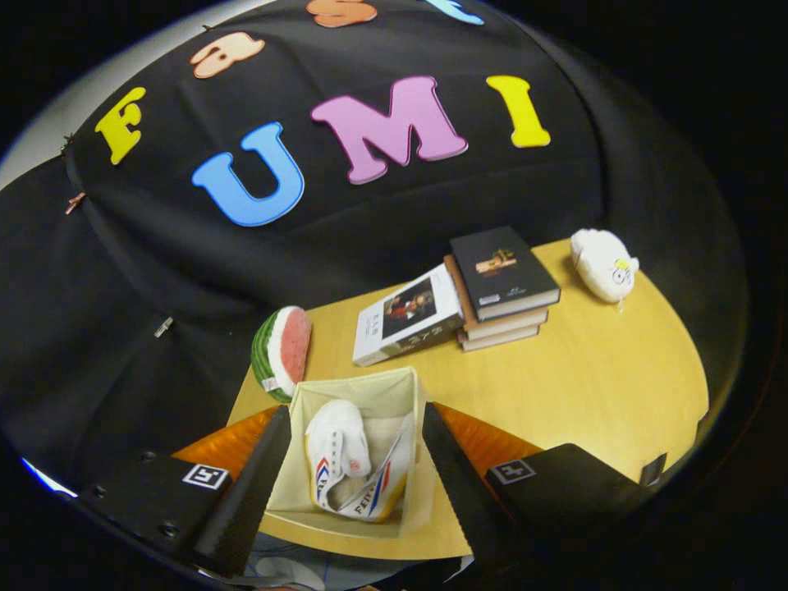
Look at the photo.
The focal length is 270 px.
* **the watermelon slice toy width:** 0.134 metres
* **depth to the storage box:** 0.371 metres
